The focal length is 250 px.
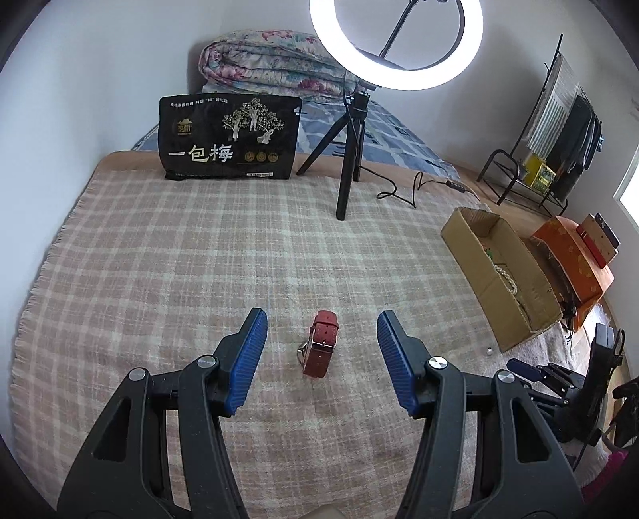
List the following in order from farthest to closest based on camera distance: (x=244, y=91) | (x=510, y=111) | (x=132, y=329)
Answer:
(x=510, y=111), (x=244, y=91), (x=132, y=329)

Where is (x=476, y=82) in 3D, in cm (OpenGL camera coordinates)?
(121.0, 130.8, -127.4)

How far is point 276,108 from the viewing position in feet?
1.12

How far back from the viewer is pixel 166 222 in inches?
11.65

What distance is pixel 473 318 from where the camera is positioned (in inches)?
12.02

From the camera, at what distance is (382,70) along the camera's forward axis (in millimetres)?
270

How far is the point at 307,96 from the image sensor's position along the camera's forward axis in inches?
36.71

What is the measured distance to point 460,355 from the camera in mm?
260

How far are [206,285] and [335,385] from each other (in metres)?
0.17

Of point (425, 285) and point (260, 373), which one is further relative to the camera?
point (425, 285)

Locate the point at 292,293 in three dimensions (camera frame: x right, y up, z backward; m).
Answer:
(-0.032, -0.047, -0.275)

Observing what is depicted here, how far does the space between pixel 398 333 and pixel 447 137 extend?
6.961 feet

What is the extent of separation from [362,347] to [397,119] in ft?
3.95

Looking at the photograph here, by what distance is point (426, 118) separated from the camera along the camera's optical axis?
1545 millimetres

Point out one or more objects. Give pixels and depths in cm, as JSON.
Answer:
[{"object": "red-strapped watch", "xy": [319, 343], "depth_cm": 19.0}, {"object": "plaid blanket", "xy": [159, 260], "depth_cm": 25.4}]

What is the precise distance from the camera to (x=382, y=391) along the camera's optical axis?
0.22 m

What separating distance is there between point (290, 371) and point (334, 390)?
46 millimetres

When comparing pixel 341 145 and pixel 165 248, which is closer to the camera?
pixel 165 248
